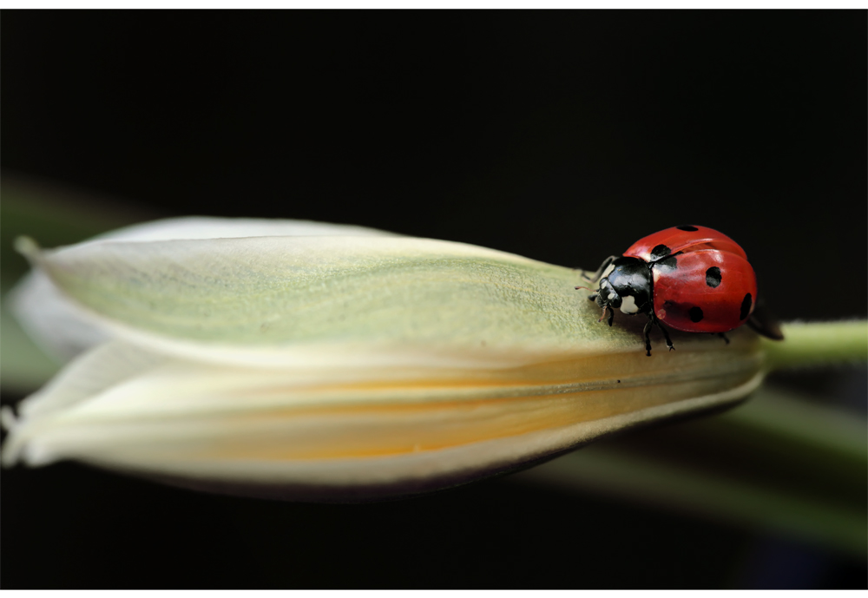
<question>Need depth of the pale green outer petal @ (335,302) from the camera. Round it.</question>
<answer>4 cm</answer>
